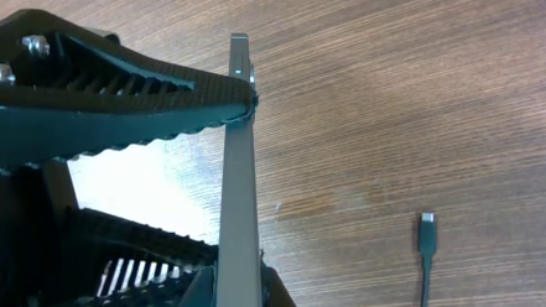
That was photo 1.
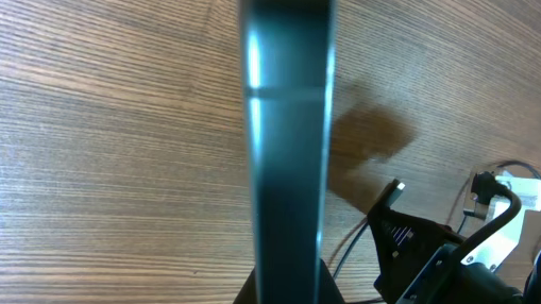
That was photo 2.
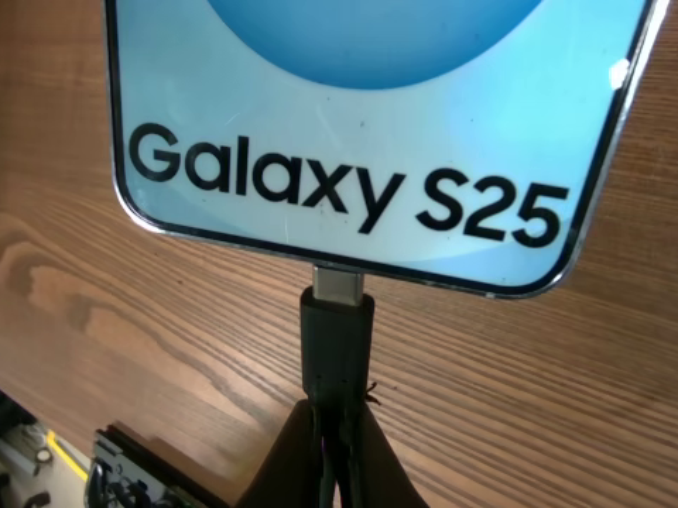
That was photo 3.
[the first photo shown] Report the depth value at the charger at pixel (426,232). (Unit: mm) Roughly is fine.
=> approximately 310 mm
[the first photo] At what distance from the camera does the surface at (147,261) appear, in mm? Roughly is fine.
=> approximately 159 mm
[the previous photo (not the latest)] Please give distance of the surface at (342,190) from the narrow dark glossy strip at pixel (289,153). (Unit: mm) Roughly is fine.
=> approximately 283 mm
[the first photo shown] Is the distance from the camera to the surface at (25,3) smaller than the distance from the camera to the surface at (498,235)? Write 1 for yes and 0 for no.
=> 0
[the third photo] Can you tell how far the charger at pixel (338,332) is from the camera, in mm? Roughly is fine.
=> approximately 85 mm
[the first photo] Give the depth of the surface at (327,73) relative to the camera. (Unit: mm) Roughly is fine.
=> approximately 357 mm
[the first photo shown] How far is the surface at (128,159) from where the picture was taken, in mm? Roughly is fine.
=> approximately 401 mm
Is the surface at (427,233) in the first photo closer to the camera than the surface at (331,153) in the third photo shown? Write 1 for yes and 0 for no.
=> 0
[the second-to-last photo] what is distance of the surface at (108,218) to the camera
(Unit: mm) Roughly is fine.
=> approximately 259 mm
